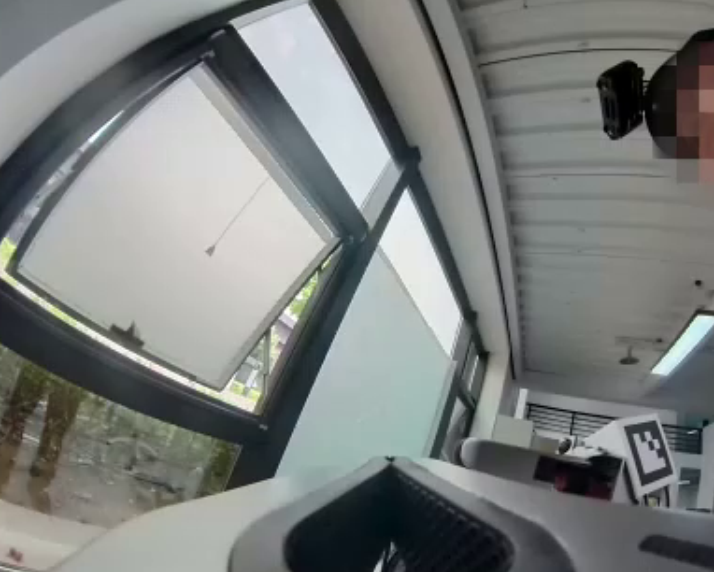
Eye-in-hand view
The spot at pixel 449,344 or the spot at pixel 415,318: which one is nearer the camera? the spot at pixel 415,318
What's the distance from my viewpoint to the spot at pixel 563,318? 8.2 ft
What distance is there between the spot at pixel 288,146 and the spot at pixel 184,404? 2.6 ft
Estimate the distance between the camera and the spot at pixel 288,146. 2.8 ft
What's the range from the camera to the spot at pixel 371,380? 4.7 ft
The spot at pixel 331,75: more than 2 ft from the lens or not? yes
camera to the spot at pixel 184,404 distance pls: 2.0 ft
